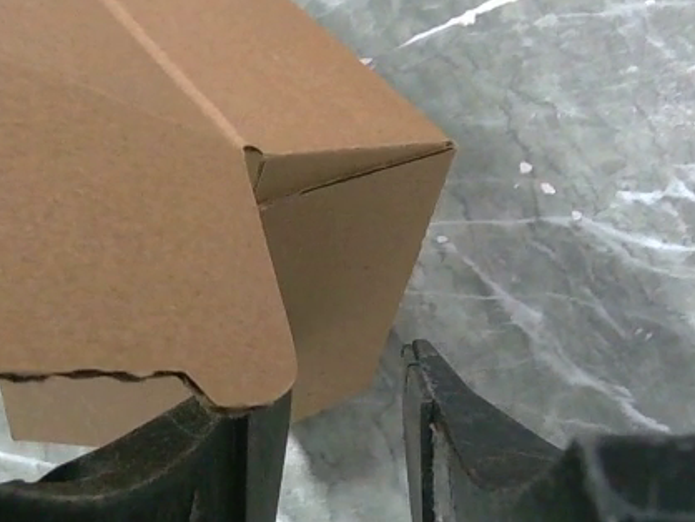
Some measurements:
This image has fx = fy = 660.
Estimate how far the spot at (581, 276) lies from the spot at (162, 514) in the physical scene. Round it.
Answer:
16 centimetres
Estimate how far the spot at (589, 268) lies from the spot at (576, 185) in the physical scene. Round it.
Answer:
3 centimetres
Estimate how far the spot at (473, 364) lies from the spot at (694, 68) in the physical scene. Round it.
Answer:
11 centimetres
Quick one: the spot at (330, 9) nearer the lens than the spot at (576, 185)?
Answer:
no
